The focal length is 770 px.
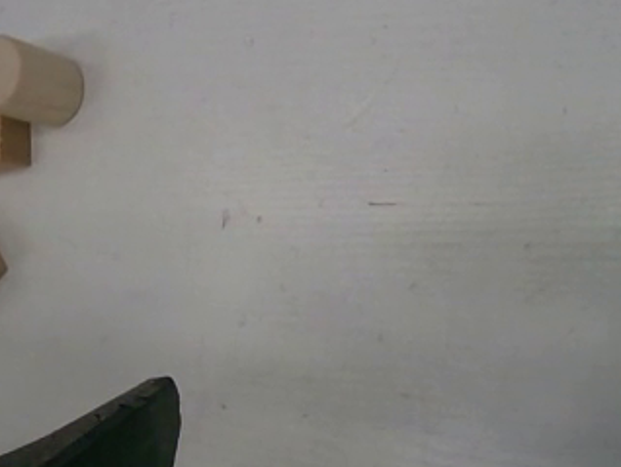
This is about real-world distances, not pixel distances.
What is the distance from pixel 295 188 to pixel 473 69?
2.91 inches

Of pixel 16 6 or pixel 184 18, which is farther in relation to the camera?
pixel 16 6

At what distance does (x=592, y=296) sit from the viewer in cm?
21.5

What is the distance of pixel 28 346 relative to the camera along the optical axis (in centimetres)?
33.7

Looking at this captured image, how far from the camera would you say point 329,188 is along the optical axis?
0.267 metres

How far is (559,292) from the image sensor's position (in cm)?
22.0

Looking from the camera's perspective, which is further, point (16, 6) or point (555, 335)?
point (16, 6)

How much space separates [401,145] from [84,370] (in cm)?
15.9

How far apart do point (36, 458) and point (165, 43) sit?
0.232 metres

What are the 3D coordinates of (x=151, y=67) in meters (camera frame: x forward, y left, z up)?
(0.316, 0.061, 0.064)

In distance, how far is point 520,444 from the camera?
0.221 meters

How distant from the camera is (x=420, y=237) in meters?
0.246

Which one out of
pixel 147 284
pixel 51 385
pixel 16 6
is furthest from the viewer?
pixel 16 6

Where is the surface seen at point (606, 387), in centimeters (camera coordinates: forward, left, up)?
(21.0, -8.5, -4.4)

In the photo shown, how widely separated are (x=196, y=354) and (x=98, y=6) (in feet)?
0.494

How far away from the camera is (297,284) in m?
0.269

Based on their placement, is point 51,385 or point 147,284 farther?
point 51,385

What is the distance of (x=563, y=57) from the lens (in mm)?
228

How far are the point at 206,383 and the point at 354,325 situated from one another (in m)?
0.065

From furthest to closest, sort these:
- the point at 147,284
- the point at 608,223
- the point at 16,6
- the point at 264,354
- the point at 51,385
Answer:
the point at 16,6
the point at 51,385
the point at 147,284
the point at 264,354
the point at 608,223

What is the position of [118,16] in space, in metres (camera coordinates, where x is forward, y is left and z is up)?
(0.328, 0.076, 0.087)

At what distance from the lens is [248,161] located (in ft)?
0.937

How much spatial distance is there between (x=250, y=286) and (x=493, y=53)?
11.5cm
